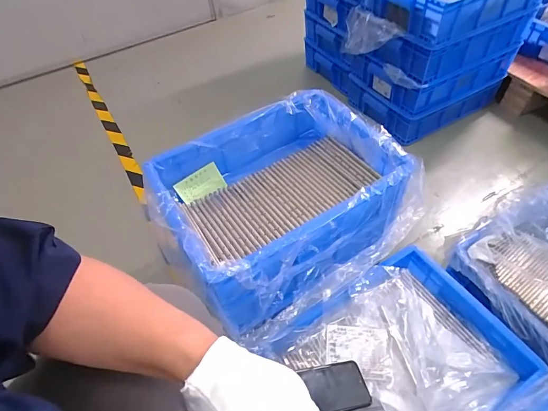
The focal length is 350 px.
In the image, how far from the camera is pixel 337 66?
3.950 feet

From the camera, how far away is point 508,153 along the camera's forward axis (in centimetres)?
104.2

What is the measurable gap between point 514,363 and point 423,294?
0.598 feet

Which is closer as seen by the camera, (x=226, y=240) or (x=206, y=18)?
(x=226, y=240)

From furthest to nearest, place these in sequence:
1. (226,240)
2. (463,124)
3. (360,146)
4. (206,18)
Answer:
(206,18)
(463,124)
(360,146)
(226,240)

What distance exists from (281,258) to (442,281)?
383 mm

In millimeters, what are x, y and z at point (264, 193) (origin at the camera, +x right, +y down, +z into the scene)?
(-19, -24, 686)

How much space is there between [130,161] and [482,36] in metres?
1.073

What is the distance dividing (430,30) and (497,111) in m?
0.531

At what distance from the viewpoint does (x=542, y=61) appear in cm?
112.2

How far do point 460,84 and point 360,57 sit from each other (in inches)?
11.77

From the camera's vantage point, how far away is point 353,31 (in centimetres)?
100.5

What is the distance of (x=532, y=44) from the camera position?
3.643 feet

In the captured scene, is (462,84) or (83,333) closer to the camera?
(83,333)

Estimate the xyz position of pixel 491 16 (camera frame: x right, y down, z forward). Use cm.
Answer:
(54.4, -47.3, 87.1)

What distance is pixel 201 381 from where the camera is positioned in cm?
24.6

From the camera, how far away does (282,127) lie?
29.72 inches

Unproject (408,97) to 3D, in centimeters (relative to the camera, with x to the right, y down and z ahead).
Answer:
(38.3, -30.7, 99.3)

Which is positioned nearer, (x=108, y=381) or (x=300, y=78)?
(x=108, y=381)

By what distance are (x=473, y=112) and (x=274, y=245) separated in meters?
1.034

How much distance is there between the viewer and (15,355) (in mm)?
260

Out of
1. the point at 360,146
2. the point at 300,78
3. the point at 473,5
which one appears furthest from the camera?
the point at 300,78

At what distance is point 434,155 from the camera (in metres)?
1.060
